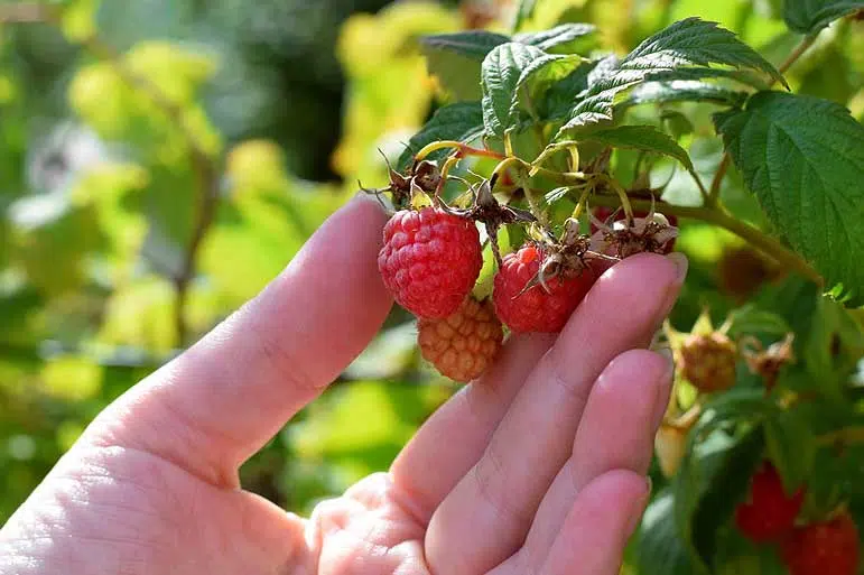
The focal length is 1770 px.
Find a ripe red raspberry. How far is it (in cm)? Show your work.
Location: (430, 260)
Edge pixels: (425, 207), (435, 317)
Apparent span = sqrt((435 - 425)^2 + (317 - 207)^2) = 110 px
Physical span ≈ 2.1 cm
Depth = focal length * physical span / apparent span = 1770 * 2.1 / 110 = 33.8 cm
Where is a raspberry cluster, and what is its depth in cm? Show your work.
Location: (519, 280)
Edge pixels: (382, 271), (667, 249)
Apparent span = sqrt((667 - 382)^2 + (271 - 249)^2) = 286 px
Physical span ≈ 5.6 cm
Depth = focal length * physical span / apparent span = 1770 * 5.6 / 286 = 34.7 cm
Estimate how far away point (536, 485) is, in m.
0.370
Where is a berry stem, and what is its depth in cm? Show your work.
Location: (732, 226)
Edge pixels: (597, 195), (824, 280)
Apparent span = sqrt((824 - 597)^2 + (280 - 195)^2) = 242 px
Physical span ≈ 4.9 cm
Depth = focal length * physical span / apparent span = 1770 * 4.9 / 242 = 35.8 cm
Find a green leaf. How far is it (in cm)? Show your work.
Location: (668, 65)
Edge pixels: (556, 137), (740, 40)
Apparent span = sqrt((740 - 556)^2 + (137 - 40)^2) = 208 px
Physical span ≈ 3.9 cm
Depth = focal length * physical span / apparent span = 1770 * 3.9 / 208 = 33.2 cm
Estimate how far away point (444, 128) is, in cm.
35.7
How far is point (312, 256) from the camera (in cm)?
39.3
